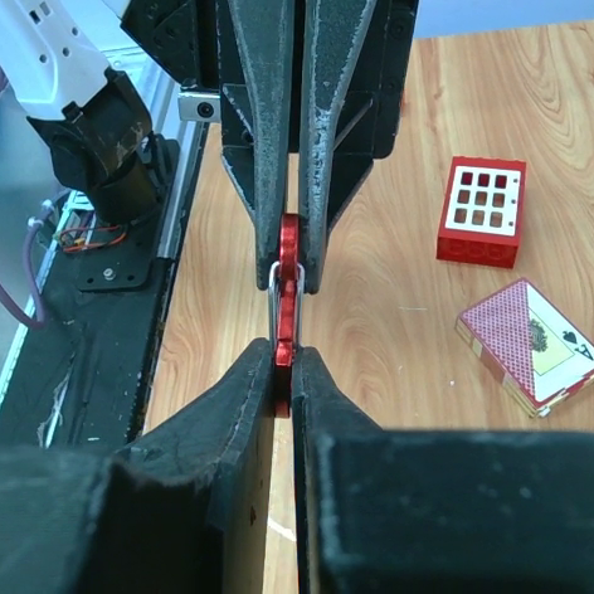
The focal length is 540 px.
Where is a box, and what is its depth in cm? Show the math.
Position in the image: (544, 360)
Endpoints: (483, 300), (575, 392)
Size in pixels = √((575 − 483)² + (392 − 300)²) = 130 px
Physical size ≈ 9.0 cm
Depth = focal length × physical size ÷ size in pixels = 540 × 9.0 ÷ 130 = 37.4 cm
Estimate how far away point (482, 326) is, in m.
0.401
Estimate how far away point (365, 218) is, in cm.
50.6
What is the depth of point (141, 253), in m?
0.513
